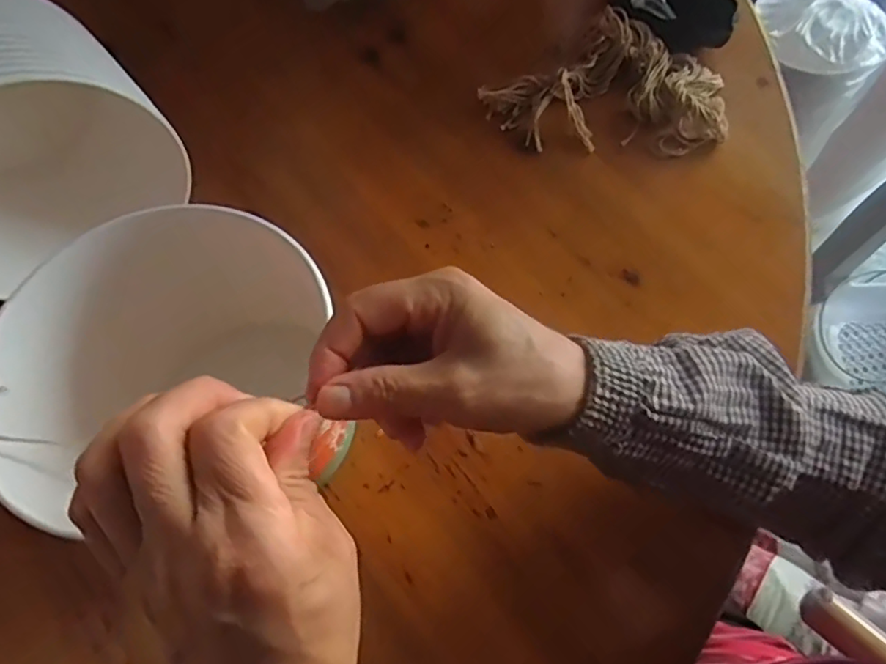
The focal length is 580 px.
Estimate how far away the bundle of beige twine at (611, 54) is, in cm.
48.0
